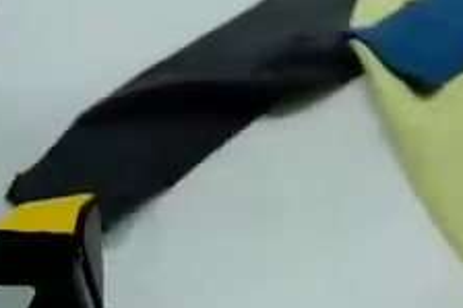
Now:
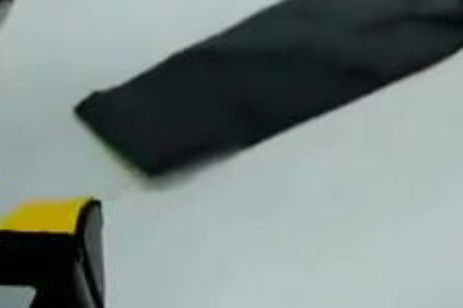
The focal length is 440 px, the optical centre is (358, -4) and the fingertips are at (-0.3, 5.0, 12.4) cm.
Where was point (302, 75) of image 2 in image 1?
[206, 120]
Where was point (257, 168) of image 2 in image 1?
[172, 219]
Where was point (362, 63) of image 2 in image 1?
[256, 106]
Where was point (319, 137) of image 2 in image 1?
[218, 187]
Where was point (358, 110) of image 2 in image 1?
[248, 157]
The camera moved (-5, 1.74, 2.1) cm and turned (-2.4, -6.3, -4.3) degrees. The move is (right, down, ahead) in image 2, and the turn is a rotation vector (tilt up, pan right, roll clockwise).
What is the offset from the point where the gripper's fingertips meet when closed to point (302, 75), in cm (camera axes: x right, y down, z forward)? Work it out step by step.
Match in image 1: (206, 120)
Lens distortion: too large to triangulate
Estimated depth ≈ 28.9 cm
Right of the camera = (x - centre x) * depth / focal length = (302 - 358) * 28.9 / 440 = -3.7 cm
Down from the camera = (y - centre y) * depth / focal length = (75 - (-4)) * 28.9 / 440 = 5.2 cm
From the fingertips = (right, down, depth) - fingertips = (-3.7, 5.2, 28.9) - (-0.3, 5.0, 12.4) = (-3.4, 0.2, 16.5) cm
Would the fingertips close on that exact spot? no
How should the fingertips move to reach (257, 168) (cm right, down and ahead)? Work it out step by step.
Match in image 1: (172, 219)
Lens distortion: too large to triangulate
Estimated depth ≈ 22.9 cm
Right of the camera ≈ -5.7 cm
Down from the camera ≈ 9.6 cm
From the fingertips = (right, down, depth) - fingertips = (-5.7, 9.6, 22.9) - (-0.3, 5.0, 12.4) = (-5.4, 4.6, 10.5) cm
Would the fingertips close on that exact spot? no
